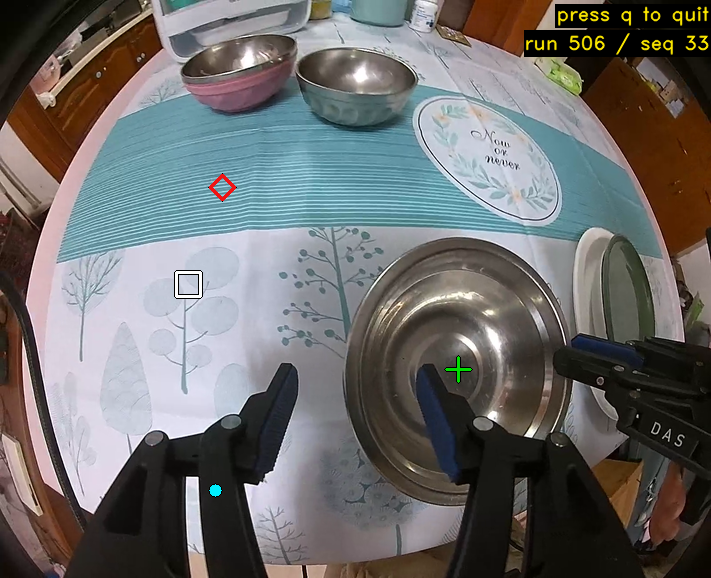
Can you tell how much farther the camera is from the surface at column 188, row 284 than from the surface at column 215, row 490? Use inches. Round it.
5 inches
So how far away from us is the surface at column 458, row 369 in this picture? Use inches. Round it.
7 inches
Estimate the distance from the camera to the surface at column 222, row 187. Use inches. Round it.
8 inches
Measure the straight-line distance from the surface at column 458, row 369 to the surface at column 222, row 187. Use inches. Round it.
9 inches
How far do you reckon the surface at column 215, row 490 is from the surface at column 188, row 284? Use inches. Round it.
6 inches
